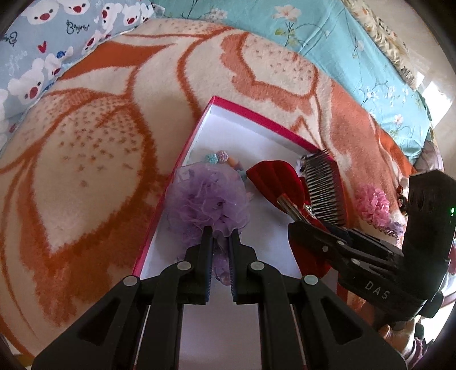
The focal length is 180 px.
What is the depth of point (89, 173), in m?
0.134
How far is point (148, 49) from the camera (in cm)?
24.5
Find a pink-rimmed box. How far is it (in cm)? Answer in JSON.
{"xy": [221, 332], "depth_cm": 10.8}
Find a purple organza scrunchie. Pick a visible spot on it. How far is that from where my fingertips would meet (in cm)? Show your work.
Where the fingertips would meet: at (219, 232), depth ≈ 13.1 cm
Purple organza scrunchie: at (206, 194), depth ≈ 12.0 cm
Forward = object depth − fingertip depth = 12.0 − 13.1 = -1.1 cm
Right of the fingertips ≈ -0.8 cm
Down from the fingertips ≈ -3.0 cm
Total distance = √(forward² + right² + down²) = √((-1.1)² + (-0.8)² + (-3.0)²) = 3.3 cm
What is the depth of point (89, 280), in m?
0.094
